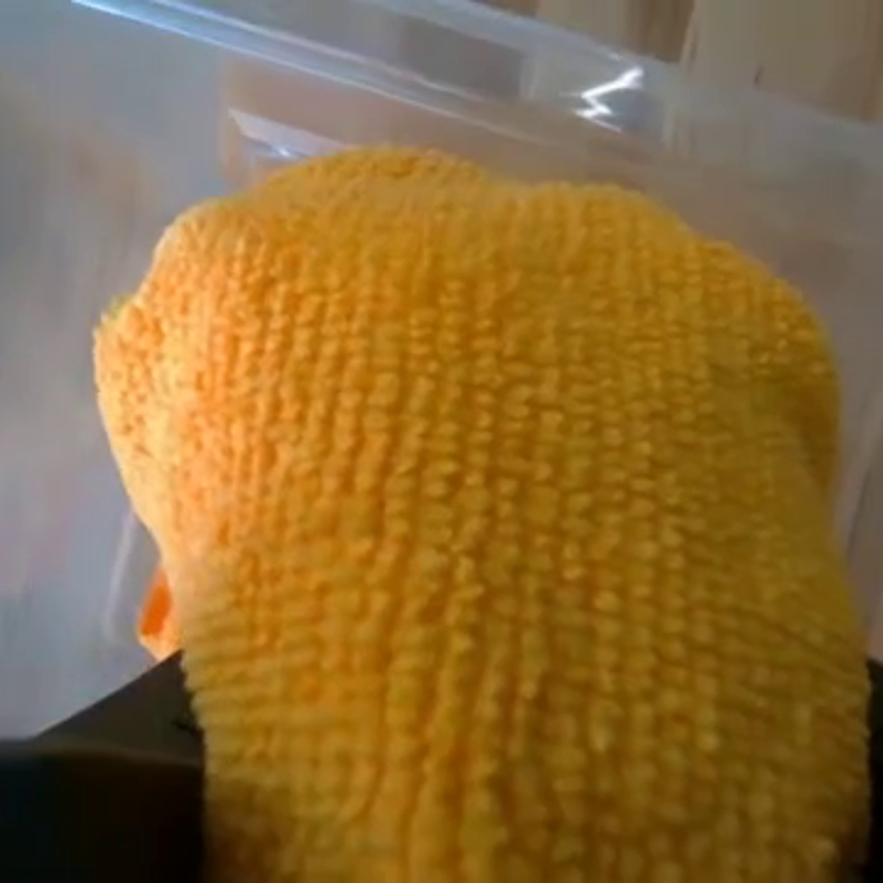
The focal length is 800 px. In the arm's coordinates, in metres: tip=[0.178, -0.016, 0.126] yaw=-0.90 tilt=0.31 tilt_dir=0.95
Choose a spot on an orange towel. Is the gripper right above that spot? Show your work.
Orange towel: pixel (499, 491)
Spot straight below the gripper: (504, 487)
Error right in the image ≈ 0.001 m
Error up in the image ≈ 0.019 m
Image right, in the arm's axes = (cos(yaw), sin(yaw)) = (cos(-0.90), sin(-0.90)) = (0.622, -0.783)
Image up, in the arm's axes = (-sin(yaw), cos(yaw)) = (0.783, 0.622)
Move = error right × image right + error up × image up = 0.001 × (0.622, -0.783) + 0.019 × (0.783, 0.622) = (0.015, 0.011) m
Target = tip + move = (0.178, -0.016) + (0.015, 0.011) = (0.193, -0.005) m
Length of the move = √(0.015² + 0.011²) = 0.019 m
Lined up (within 0.02 m)? 0.019 < 0.02, so yes
